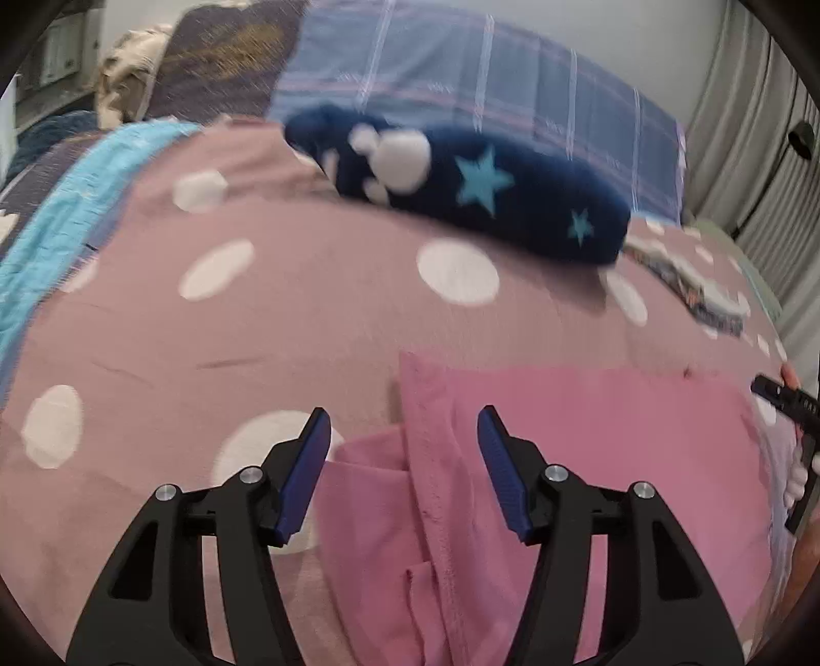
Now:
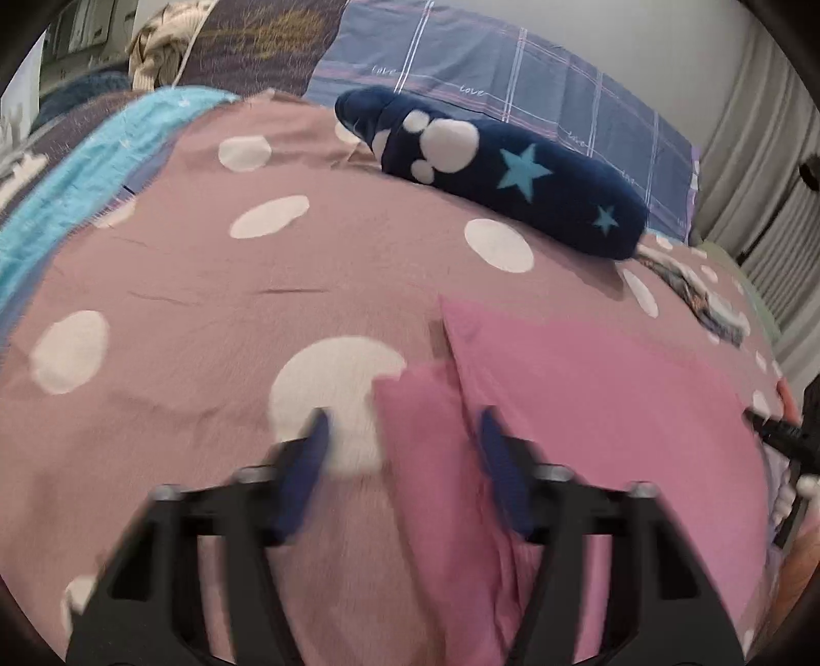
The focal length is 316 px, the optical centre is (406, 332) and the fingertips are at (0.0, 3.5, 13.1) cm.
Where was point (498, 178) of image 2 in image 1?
[456, 193]
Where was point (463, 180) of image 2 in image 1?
[420, 198]
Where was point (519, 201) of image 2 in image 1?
[482, 216]
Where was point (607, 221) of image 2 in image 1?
[581, 227]
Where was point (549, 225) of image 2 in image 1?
[519, 237]
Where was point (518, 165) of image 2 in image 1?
[477, 177]
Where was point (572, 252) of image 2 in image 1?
[547, 263]
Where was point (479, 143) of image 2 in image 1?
[431, 156]
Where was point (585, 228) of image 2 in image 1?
[557, 238]
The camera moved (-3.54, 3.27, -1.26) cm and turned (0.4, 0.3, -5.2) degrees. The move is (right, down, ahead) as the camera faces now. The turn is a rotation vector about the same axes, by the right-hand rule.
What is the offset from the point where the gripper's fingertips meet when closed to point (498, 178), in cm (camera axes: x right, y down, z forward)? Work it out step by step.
Match in image 1: (456, 193)
Lens distortion: too large to triangulate
Estimated depth ≈ 27.0 cm
Right of the camera ≈ 8.9 cm
Down from the camera ≈ -14.9 cm
Offset = (right, down, depth) - fingertips = (8.9, -14.9, 27.0) - (0.0, 3.5, 13.1) = (8.9, -18.4, 13.9) cm
Would the fingertips close on that exact spot? no
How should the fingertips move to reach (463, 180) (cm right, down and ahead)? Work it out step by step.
Match in image 1: (420, 198)
Lens distortion: too large to triangulate
Estimated depth ≈ 28.9 cm
Right of the camera ≈ 5.8 cm
Down from the camera ≈ -15.4 cm
Offset = (right, down, depth) - fingertips = (5.8, -15.4, 28.9) - (0.0, 3.5, 13.1) = (5.8, -18.9, 15.8) cm
Would the fingertips close on that exact spot? no
